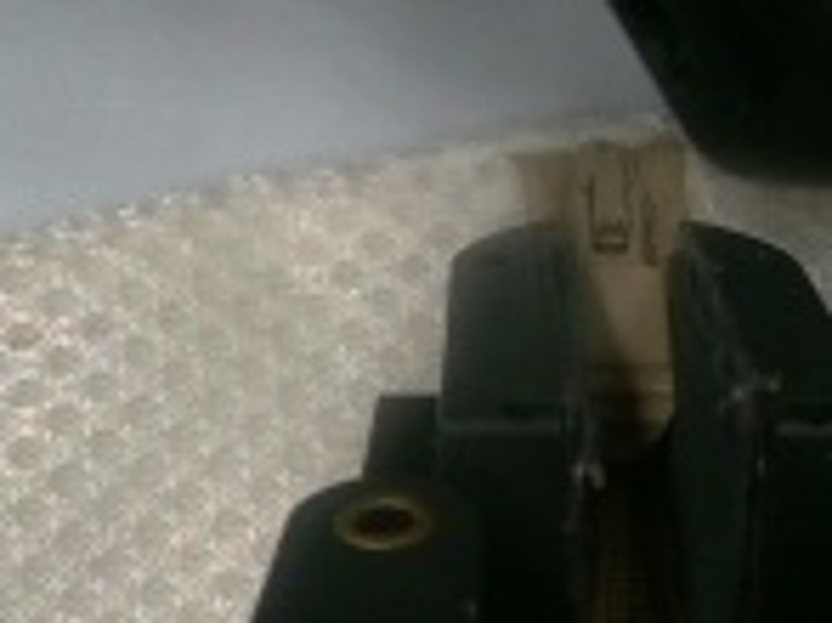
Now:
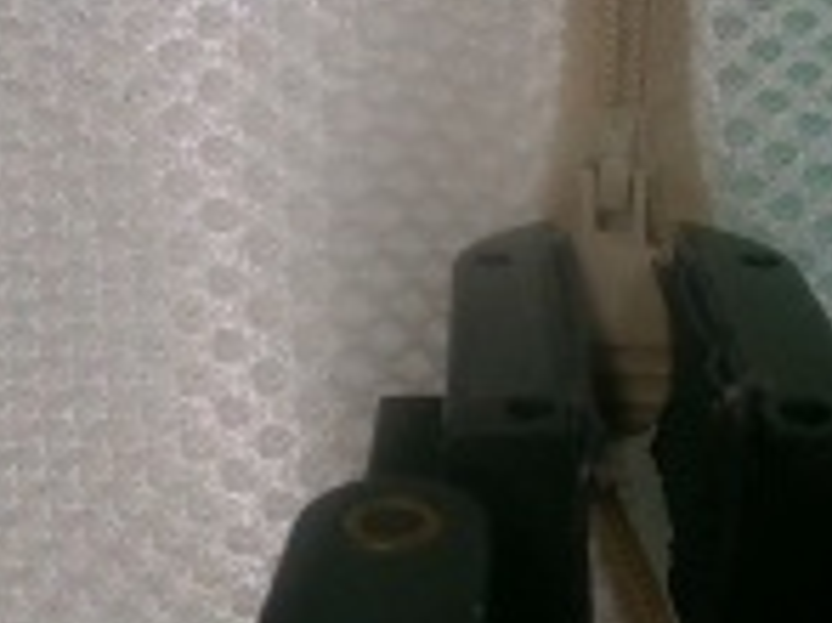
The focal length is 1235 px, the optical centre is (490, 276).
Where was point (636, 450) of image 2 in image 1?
moved
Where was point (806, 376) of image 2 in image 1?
on the gripper
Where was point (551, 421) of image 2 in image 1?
on the gripper
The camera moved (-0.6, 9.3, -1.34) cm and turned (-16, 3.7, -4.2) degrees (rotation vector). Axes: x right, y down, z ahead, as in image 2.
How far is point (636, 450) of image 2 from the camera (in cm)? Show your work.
Match in image 1: it moved, so can't triangulate
Estimated depth ≈ 10.0 cm
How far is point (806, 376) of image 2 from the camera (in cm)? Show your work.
Match in image 1: it moves with the camera, so can't triangulate
Estimated depth ≈ 7.8 cm
